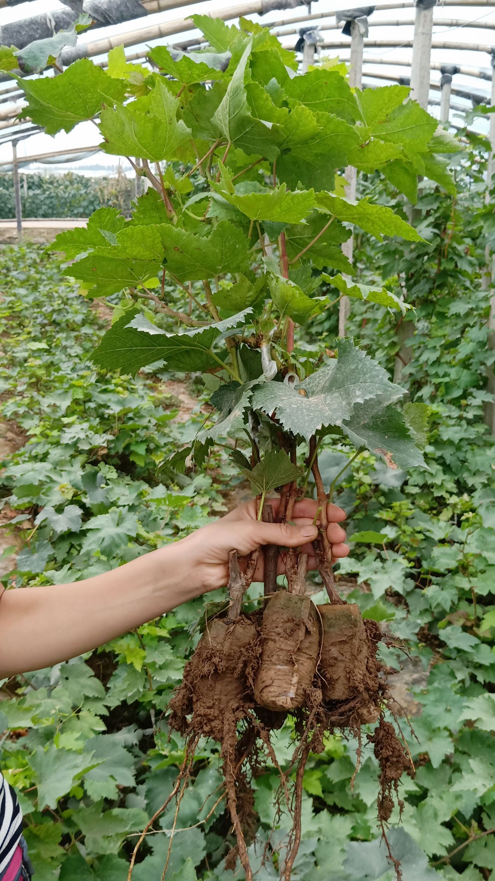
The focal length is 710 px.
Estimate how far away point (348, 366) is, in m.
0.642
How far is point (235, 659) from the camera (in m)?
0.739
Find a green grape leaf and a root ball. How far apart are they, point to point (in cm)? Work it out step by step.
Green grape leaf: at (159, 343), depth ≈ 67.6 cm
Root ball: at (287, 652), depth ≈ 72.8 cm
Gap across the image ≈ 33.5 cm
Depth gap = 72.8 − 67.6 = 5.2 cm
Total distance = √(gap across the image² + depth gap²) = √(33.5² + 5.2²) = 33.9 cm
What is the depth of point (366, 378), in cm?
62.5
